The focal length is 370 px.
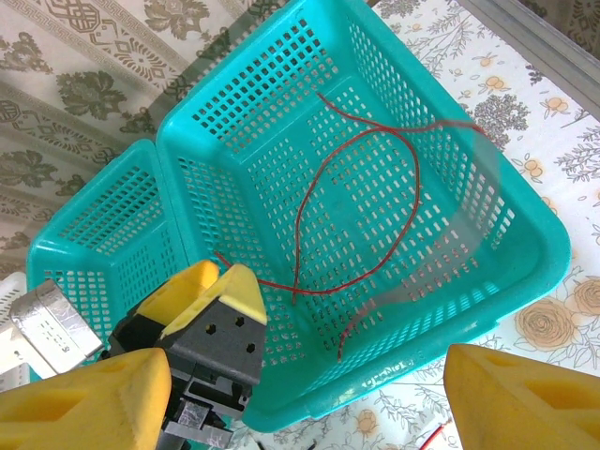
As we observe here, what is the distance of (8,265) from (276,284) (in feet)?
1.58

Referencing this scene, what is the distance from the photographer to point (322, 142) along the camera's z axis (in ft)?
1.42

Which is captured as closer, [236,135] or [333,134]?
[333,134]

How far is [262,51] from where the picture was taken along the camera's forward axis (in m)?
0.39

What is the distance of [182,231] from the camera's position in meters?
0.36

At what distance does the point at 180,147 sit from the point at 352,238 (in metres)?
0.23

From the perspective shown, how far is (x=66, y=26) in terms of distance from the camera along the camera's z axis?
0.35m

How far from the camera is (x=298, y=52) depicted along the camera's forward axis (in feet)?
1.32

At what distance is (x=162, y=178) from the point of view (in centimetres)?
39.9

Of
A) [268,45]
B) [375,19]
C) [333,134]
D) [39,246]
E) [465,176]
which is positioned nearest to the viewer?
[465,176]

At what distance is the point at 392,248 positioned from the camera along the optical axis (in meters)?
0.36

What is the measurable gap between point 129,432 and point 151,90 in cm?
44.9

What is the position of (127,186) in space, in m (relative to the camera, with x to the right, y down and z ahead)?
(-0.229, -0.050, 0.476)

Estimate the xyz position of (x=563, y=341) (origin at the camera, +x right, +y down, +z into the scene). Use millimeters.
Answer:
(203, 91, 281)

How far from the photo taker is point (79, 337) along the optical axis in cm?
18.8

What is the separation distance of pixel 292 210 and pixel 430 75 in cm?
21.3

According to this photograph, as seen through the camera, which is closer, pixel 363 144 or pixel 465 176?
pixel 465 176
